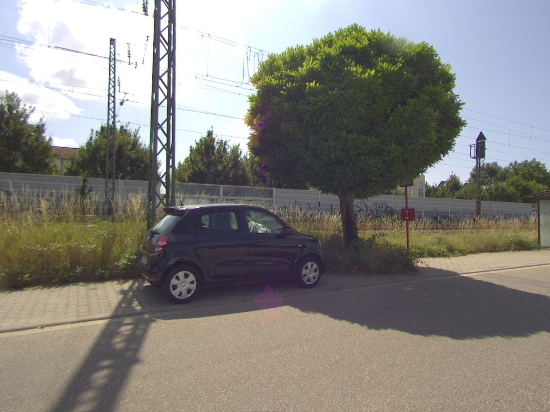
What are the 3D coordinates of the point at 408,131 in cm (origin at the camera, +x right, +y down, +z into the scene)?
(297, -160, 758)

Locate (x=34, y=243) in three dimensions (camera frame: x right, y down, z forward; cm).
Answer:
(-484, 72, 673)

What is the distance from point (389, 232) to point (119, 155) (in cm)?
2085

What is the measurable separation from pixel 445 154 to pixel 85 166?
25.1 m

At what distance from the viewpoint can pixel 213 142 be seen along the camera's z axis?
3120cm

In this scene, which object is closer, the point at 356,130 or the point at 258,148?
the point at 356,130

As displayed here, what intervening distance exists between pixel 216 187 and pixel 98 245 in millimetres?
21943

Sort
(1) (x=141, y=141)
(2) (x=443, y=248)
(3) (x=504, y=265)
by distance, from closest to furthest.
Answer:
(3) (x=504, y=265) → (2) (x=443, y=248) → (1) (x=141, y=141)

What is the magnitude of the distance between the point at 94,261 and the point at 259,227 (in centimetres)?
349

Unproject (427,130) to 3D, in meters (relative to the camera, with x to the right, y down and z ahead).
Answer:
(3.44, -1.64, 7.72)

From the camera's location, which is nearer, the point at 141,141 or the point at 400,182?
the point at 400,182

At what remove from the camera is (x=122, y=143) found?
26.0 meters

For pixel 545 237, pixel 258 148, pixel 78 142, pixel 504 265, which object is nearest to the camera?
pixel 258 148

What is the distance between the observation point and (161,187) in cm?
945

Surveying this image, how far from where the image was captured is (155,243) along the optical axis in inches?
204

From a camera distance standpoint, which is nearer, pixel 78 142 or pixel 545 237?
pixel 545 237

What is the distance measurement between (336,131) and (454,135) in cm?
326

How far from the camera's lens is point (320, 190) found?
968 cm

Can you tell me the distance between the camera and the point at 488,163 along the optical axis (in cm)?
7864

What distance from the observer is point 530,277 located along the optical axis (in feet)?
27.9

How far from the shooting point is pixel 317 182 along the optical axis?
8.96 meters

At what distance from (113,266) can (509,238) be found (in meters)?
16.3

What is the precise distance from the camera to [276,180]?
1040 cm
